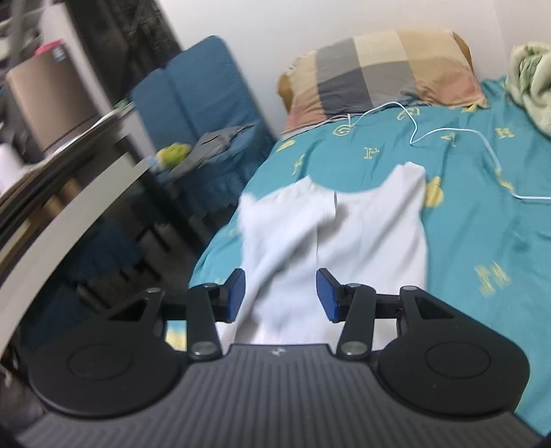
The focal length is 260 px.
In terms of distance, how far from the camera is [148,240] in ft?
4.888

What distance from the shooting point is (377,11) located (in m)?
0.756

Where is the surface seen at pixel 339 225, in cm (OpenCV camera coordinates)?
(8.7, 1.8, 37.1)

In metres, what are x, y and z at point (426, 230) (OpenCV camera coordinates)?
(0.204, 0.024, 0.316)

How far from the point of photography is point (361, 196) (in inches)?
16.72

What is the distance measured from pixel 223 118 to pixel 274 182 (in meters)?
0.804

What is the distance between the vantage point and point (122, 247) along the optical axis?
3.470ft

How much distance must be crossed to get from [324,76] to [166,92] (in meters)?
0.868

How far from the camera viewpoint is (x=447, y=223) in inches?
12.08

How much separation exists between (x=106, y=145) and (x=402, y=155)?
848mm

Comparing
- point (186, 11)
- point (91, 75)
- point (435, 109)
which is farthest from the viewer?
point (91, 75)

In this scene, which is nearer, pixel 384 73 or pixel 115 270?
pixel 384 73

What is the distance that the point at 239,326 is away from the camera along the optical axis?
30.6 centimetres

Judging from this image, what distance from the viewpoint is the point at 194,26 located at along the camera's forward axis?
101.3cm

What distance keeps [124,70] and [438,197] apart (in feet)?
6.461

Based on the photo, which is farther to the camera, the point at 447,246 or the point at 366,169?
the point at 366,169

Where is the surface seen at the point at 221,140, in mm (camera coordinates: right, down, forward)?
(-248, -310, 1034)

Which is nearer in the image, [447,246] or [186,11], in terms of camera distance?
[447,246]

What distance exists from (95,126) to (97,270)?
2.196ft

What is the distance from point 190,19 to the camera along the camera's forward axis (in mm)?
989

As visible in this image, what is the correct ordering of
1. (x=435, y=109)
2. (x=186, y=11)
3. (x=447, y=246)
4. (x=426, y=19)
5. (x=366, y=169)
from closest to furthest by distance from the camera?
(x=447, y=246) < (x=366, y=169) < (x=435, y=109) < (x=426, y=19) < (x=186, y=11)

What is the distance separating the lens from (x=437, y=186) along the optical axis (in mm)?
366

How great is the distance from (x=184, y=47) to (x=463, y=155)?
1381mm
